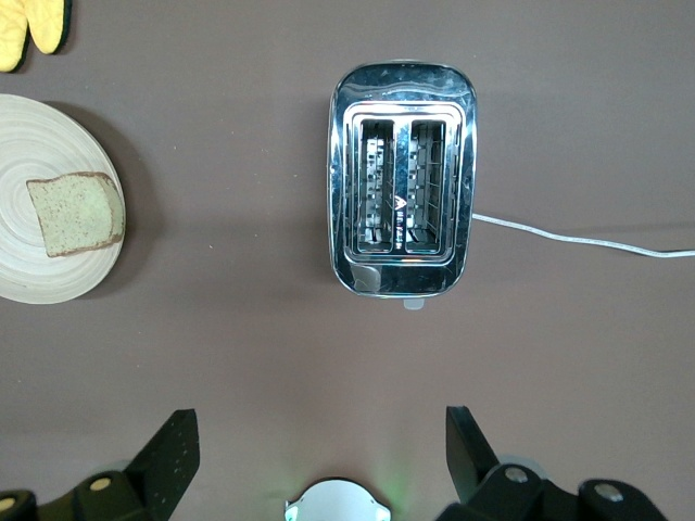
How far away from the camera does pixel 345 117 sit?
0.43 meters

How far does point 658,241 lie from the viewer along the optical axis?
0.62 m

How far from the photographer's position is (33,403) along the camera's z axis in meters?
0.73

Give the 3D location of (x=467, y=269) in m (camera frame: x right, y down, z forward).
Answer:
(0.180, 0.012, 0.643)

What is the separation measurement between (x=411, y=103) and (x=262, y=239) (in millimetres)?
324

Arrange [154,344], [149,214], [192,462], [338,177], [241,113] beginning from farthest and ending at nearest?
[154,344] > [149,214] > [241,113] > [338,177] > [192,462]

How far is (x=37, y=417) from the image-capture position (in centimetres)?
73.3

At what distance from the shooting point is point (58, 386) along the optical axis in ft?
2.36

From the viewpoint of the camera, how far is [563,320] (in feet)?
2.15

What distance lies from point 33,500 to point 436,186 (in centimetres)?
45.3

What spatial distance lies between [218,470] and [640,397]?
28.71 inches

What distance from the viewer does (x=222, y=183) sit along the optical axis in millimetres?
627

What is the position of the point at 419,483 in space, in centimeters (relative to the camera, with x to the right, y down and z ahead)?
(12.3, 39.1, 73.7)

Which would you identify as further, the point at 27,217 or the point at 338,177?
the point at 27,217

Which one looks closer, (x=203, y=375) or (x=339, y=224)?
(x=339, y=224)

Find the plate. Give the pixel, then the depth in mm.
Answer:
[34, 261], 646 mm

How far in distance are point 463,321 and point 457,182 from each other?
0.29 meters

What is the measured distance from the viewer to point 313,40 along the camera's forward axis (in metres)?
0.58
